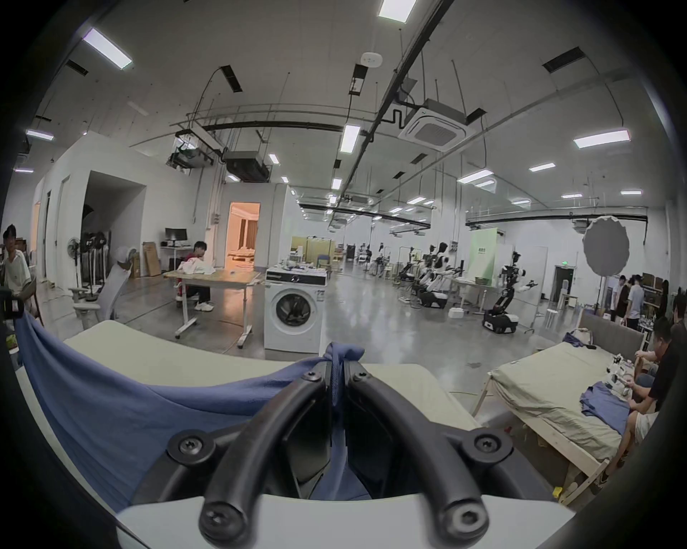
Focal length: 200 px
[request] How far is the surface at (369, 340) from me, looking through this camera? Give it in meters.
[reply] approximately 2.564 meters
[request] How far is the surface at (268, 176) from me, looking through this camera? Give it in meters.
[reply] approximately 6.175 meters
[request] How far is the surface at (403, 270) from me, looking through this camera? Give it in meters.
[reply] approximately 7.612 meters
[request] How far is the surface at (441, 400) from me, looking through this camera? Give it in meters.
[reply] approximately 0.686 meters
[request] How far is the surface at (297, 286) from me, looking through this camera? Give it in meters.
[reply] approximately 1.901 meters
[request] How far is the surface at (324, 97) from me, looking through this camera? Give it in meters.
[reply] approximately 4.106 meters
